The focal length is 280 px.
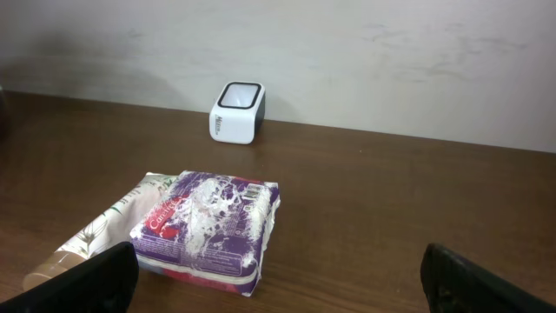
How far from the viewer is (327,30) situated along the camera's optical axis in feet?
1.748

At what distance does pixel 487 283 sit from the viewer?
67 millimetres

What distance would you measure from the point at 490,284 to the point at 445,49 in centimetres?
54.4

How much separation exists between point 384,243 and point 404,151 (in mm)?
255

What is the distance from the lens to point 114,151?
0.515m

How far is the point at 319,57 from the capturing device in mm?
561

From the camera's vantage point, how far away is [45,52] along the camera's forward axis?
0.736 metres

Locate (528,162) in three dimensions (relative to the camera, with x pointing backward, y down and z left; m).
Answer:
(-0.504, 0.012, -0.457)

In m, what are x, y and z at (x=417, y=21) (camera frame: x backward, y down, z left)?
(-0.487, -0.233, -0.247)

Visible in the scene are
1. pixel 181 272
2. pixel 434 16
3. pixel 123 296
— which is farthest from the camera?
pixel 434 16

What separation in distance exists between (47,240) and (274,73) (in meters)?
0.469

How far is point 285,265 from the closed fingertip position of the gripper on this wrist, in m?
0.221

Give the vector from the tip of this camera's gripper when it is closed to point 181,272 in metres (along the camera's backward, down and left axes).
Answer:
(-0.155, 0.069, 0.084)

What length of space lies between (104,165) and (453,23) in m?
0.637

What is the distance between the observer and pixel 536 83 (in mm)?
485

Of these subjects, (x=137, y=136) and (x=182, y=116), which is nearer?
(x=137, y=136)

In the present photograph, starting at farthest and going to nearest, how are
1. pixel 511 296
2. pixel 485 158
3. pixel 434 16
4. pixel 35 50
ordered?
1. pixel 35 50
2. pixel 485 158
3. pixel 434 16
4. pixel 511 296

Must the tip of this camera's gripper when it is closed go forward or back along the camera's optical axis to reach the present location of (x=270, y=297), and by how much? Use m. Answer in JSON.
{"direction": "forward", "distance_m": 0.173}

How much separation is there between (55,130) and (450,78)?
2.624 ft

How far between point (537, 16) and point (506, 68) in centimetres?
8.1

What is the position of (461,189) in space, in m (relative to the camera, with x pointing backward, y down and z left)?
(-0.425, 0.053, -0.283)

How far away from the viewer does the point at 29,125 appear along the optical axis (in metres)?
0.613

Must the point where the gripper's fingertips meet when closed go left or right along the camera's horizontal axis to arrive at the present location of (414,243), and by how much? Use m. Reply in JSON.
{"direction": "right", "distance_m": 0.164}

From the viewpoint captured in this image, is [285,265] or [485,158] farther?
[485,158]

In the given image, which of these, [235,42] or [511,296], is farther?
[235,42]

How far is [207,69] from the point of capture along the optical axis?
25.06 inches

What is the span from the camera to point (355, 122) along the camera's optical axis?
1.987ft
